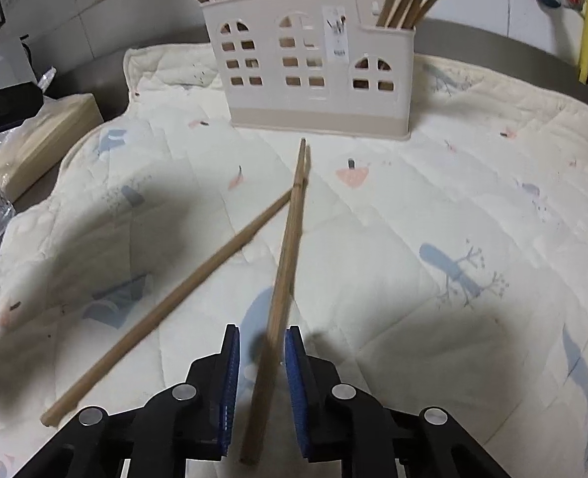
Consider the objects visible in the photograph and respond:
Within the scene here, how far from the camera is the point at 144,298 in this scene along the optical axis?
0.165 m

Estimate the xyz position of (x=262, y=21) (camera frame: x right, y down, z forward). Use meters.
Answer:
(-0.022, -0.191, 0.218)

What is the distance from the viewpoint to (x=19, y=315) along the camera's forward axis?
0.156 meters

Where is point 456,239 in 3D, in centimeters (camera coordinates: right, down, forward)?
(10.5, -0.1, 17.8)

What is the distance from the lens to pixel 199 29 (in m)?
0.342

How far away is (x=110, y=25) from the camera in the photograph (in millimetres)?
355

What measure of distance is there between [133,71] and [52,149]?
0.174m

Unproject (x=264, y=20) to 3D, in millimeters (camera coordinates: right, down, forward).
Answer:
(-19, -191, 217)

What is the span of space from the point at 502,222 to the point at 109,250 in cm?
29.0

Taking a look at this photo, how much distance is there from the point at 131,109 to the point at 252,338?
1.357 feet

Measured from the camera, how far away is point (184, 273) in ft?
0.581

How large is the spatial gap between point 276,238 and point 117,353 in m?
0.118

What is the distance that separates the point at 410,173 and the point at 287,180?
99mm

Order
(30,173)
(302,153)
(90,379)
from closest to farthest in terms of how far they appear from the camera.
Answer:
(90,379), (302,153), (30,173)

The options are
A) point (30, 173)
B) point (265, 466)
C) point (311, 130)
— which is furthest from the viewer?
point (30, 173)

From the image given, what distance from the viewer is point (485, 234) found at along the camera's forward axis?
0.179 metres

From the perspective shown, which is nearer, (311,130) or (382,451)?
(382,451)

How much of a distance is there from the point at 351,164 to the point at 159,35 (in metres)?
0.383

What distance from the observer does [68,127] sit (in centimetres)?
36.6

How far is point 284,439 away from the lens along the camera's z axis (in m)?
0.108

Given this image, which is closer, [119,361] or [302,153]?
[119,361]

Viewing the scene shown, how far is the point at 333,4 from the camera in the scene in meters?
0.190

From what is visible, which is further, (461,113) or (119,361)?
(461,113)
